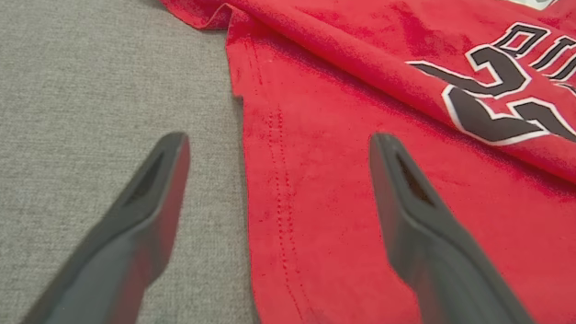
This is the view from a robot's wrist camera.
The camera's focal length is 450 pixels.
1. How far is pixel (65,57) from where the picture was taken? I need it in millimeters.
226 mm
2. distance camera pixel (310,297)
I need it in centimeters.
15.5 cm
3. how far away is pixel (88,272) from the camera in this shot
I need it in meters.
0.070 m
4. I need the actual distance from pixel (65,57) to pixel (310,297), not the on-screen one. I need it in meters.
0.175 m
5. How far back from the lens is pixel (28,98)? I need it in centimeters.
20.1 cm
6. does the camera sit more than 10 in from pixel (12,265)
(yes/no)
no
